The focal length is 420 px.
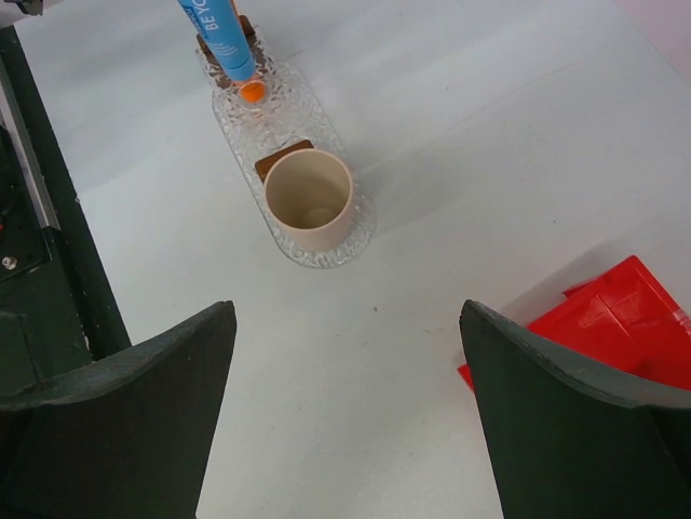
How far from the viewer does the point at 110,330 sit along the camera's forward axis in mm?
457

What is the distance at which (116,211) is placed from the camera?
48.9cm

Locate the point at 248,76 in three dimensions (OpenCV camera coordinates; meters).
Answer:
(-0.095, -0.173, 0.391)

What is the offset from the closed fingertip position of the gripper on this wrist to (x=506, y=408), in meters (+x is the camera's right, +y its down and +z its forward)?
(0.041, 0.020, -0.043)

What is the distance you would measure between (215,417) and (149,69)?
21.65 inches

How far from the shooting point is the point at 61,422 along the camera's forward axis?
6.1 centimetres

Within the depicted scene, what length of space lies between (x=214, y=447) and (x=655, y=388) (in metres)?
0.425

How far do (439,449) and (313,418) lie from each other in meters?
0.127

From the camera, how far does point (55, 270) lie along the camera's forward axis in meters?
0.467

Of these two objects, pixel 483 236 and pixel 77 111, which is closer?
pixel 483 236

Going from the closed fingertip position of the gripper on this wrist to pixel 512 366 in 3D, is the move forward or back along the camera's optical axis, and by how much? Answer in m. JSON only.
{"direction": "back", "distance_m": 0.047}

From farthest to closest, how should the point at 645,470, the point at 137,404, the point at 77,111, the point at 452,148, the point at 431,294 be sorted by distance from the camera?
the point at 77,111, the point at 452,148, the point at 431,294, the point at 137,404, the point at 645,470

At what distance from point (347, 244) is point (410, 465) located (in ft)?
0.758

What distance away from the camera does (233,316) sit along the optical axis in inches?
5.87

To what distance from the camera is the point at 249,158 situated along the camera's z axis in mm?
492

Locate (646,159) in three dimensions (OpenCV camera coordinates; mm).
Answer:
(336, -116, 473)

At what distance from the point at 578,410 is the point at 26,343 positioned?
542 millimetres

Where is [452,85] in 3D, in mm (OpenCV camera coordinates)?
(124, -214, 510)

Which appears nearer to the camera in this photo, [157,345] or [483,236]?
[157,345]

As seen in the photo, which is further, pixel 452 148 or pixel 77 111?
pixel 77 111

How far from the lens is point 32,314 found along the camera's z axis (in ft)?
1.493

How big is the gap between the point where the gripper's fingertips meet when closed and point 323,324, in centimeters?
30.0

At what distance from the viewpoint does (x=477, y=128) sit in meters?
0.494

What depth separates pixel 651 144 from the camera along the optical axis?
1.567 feet

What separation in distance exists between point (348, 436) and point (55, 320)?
1.106 feet

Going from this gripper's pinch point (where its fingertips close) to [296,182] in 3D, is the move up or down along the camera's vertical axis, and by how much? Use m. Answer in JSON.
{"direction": "up", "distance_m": 0.094}

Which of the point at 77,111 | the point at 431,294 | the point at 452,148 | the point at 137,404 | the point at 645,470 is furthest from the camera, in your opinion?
the point at 77,111
